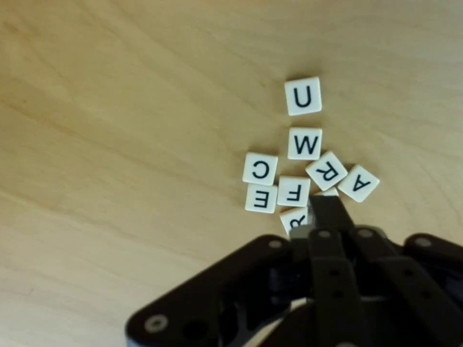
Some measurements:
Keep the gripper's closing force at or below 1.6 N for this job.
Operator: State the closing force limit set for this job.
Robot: The closing force limit is 1.6 N.
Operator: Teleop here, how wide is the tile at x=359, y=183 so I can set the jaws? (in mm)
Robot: ~19 mm
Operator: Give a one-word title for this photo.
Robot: Letters
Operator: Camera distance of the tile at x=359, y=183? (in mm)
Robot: ~213 mm
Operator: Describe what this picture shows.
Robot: A black gripper reaches over a light wooden surface where a handful of small white letter tiles are scattered.
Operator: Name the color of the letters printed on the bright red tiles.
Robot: The tiles are white, with black letters.
